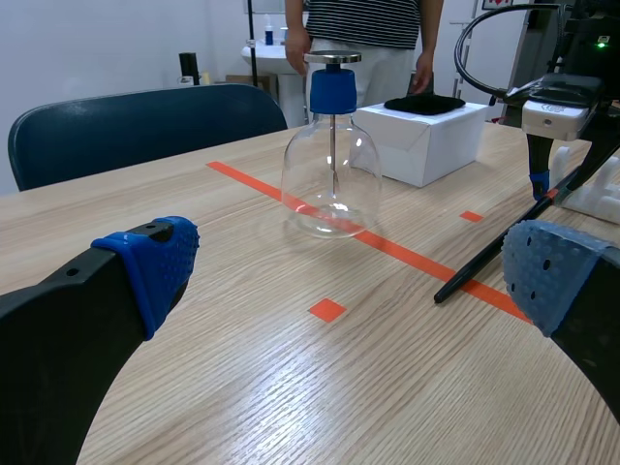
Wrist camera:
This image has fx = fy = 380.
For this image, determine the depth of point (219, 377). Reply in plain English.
Close to 216mm.
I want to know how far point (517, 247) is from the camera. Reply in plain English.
I'd say 97mm.
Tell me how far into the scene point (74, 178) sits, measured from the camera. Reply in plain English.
That's 497mm.
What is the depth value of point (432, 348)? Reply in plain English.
Roughly 237mm.
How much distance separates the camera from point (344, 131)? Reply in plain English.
Point (344, 131) sits about 320mm away.
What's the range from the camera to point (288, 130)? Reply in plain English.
Its depth is about 677mm.
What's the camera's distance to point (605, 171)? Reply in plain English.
The depth is 387mm.
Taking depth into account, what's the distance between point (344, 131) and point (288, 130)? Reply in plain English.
Close to 378mm.
